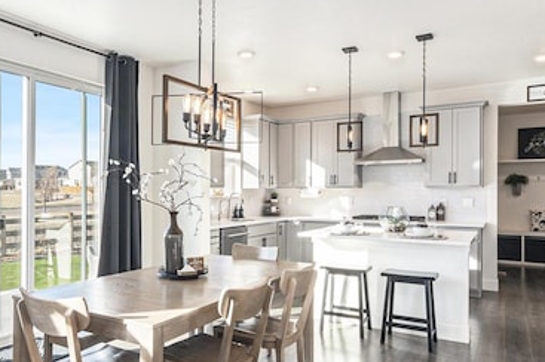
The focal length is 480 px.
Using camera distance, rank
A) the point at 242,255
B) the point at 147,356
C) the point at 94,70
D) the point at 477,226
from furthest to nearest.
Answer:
1. the point at 477,226
2. the point at 94,70
3. the point at 242,255
4. the point at 147,356

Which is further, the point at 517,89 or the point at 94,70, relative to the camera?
the point at 517,89

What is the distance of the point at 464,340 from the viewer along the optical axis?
4.17 metres

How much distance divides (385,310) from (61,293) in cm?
274

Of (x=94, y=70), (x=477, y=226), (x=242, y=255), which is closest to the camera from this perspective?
(x=242, y=255)

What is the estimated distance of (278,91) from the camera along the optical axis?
22.1 ft

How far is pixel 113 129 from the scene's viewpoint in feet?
15.6

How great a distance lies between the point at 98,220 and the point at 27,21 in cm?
194

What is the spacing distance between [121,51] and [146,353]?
146 inches

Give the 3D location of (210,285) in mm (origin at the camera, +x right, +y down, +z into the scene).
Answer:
(-366, 608, 2704)

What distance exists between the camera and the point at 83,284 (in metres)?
2.71

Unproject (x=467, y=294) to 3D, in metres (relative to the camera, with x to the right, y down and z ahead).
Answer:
(1.67, 1.00, 4.25)

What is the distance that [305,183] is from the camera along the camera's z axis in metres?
7.44

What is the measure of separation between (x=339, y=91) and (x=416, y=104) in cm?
106

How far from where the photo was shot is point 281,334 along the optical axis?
2.80m

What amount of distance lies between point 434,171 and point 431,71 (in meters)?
1.43

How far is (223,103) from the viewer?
10.9 feet

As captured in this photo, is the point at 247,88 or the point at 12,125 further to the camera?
the point at 247,88

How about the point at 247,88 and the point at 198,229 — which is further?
the point at 247,88

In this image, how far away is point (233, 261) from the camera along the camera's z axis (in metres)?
3.57

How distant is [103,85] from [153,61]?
68 cm

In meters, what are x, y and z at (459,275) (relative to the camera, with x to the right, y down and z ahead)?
(1.62, 0.83, 4.28)

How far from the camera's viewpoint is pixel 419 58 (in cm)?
522
